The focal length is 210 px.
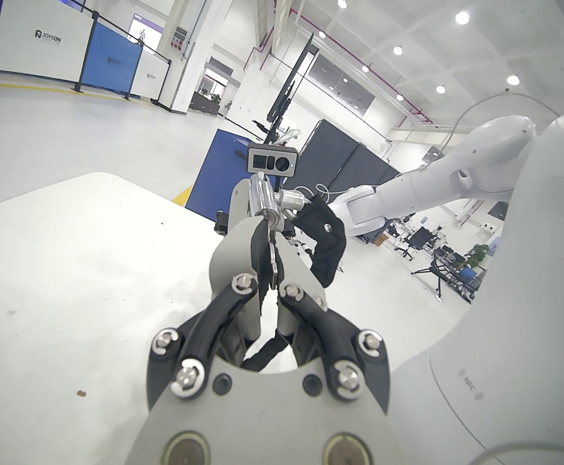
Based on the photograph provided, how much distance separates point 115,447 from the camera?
0.613 ft

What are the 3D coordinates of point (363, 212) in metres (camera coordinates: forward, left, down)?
(0.489, -0.220, -0.054)

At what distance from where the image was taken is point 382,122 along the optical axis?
23.471 feet

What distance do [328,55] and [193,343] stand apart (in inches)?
342.66

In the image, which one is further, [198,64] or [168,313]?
[198,64]

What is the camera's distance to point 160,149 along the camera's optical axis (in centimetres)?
292.4

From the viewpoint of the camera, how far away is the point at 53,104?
2.248 m

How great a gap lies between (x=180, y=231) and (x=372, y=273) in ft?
12.382

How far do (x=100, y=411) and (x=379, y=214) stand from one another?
1.857ft

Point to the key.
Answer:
[274,264]

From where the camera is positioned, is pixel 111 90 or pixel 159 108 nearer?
pixel 111 90

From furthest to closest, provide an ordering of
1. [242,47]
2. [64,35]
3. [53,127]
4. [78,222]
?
[242,47], [64,35], [53,127], [78,222]

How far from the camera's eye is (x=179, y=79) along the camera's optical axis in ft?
16.221

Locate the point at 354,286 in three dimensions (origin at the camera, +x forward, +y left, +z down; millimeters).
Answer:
(2873, -1158, 687)

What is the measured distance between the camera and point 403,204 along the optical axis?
1.457 ft

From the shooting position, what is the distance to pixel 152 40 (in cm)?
493.3

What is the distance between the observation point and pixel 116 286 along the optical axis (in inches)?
13.15

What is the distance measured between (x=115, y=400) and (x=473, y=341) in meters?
0.445
